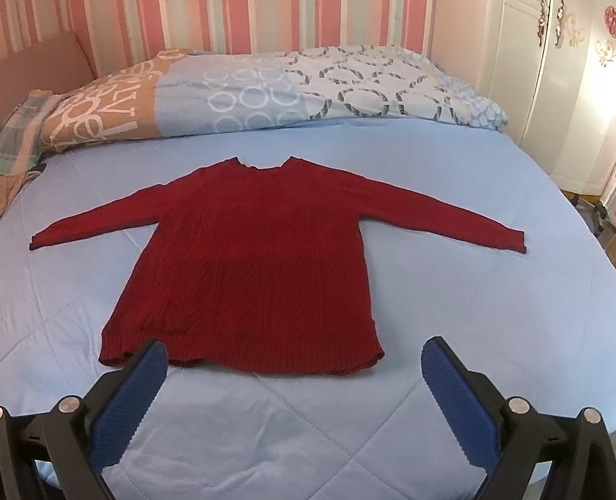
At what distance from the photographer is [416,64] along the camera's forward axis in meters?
1.130

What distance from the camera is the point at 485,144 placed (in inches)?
35.07

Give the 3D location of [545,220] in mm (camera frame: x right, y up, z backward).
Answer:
(613, 76, -621)

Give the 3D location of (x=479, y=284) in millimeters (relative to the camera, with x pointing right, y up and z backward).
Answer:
(304, -60, -488)

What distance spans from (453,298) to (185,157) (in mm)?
762

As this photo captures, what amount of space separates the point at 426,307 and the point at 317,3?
5.671 ft

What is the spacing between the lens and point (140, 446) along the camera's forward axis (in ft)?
0.984

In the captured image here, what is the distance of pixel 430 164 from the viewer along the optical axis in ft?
2.531

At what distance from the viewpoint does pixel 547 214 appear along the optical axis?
0.636 m

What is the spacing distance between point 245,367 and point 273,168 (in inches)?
19.81

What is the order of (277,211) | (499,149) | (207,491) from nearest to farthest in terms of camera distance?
(207,491), (277,211), (499,149)

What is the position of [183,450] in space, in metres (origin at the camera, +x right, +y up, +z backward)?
(-0.153, -0.252, -0.305)

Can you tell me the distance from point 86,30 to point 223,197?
6.071ft

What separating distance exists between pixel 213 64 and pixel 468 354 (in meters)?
1.252

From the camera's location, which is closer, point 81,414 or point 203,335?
point 81,414

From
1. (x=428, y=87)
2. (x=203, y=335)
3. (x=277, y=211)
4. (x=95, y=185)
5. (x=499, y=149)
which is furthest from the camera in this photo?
(x=428, y=87)

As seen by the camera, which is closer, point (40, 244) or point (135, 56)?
point (40, 244)

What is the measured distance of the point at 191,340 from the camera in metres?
0.397

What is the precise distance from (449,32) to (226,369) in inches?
72.81

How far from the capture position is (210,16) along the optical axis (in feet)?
4.391

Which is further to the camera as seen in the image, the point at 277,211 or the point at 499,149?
the point at 499,149

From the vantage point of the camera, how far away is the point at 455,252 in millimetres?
544

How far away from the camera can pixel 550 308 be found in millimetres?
446
